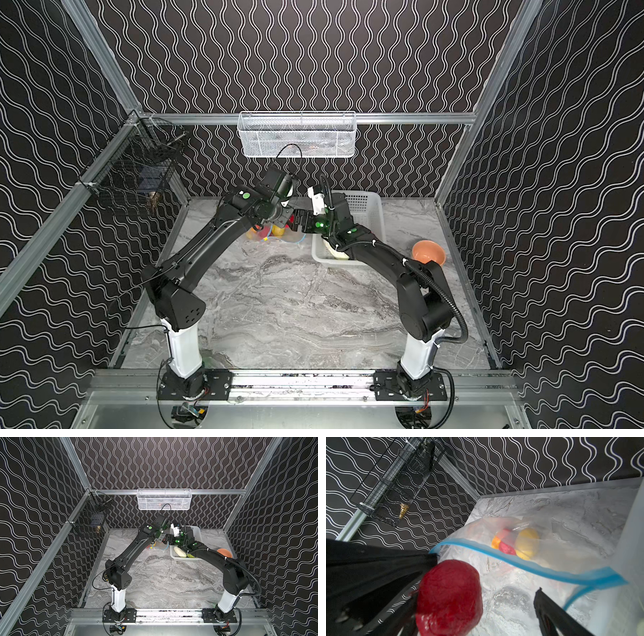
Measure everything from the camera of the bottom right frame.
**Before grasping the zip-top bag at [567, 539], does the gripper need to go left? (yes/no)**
No

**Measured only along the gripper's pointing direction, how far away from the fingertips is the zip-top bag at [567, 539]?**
Approx. 17.4 centimeters

